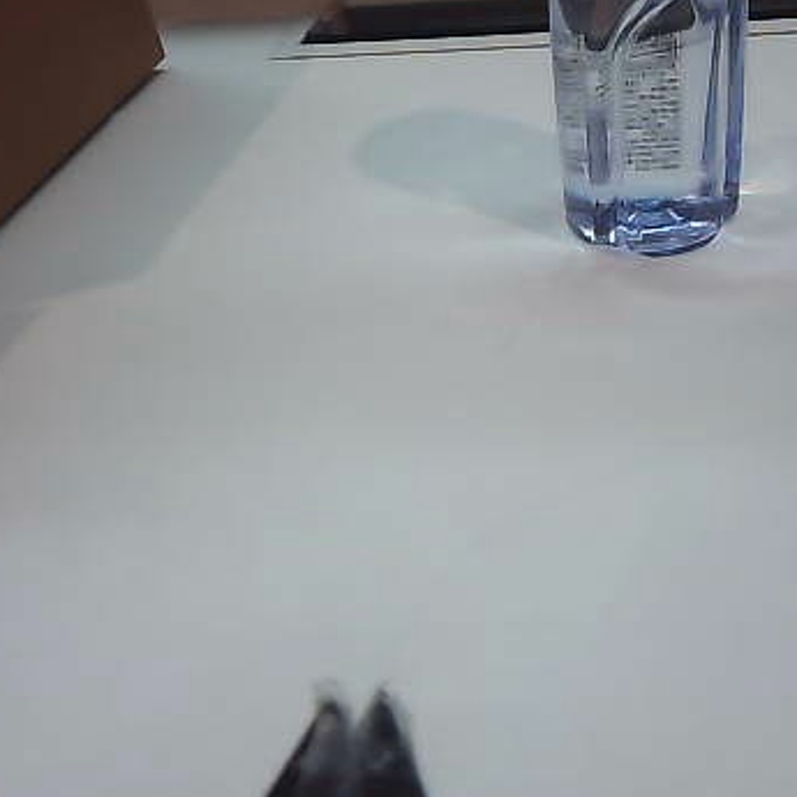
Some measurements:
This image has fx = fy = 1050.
how far in front of the tool tip is the bottle @ (650, 10), along the approach
(Unit: meters)
=> 0.257 m
Where is the bottle @ (650, 10) left-right relative to the gripper fingers, and how far (meters)?
=> right by 0.061 m
